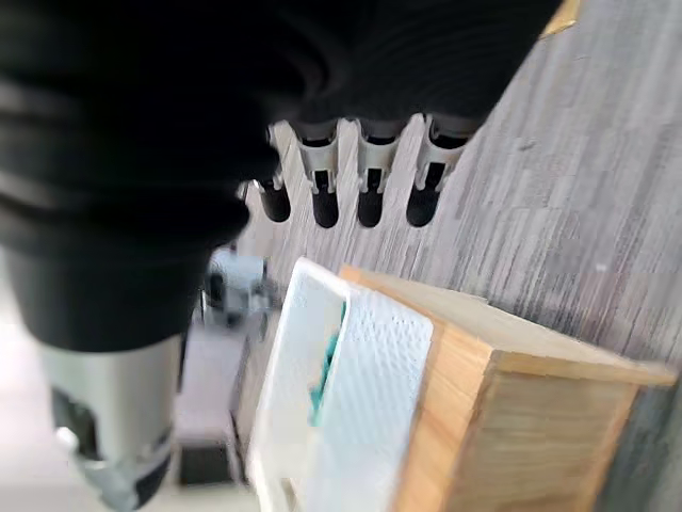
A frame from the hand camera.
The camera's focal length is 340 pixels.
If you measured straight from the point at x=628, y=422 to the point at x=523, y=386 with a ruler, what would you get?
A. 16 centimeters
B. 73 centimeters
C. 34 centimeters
C

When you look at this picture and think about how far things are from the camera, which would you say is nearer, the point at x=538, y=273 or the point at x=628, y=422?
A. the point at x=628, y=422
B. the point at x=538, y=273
A

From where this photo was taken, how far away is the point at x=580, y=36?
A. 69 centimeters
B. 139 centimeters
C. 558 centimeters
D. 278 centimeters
A

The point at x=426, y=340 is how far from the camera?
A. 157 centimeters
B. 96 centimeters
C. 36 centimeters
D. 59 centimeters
C

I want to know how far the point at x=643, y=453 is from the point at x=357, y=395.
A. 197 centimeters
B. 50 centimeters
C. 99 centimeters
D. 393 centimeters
B

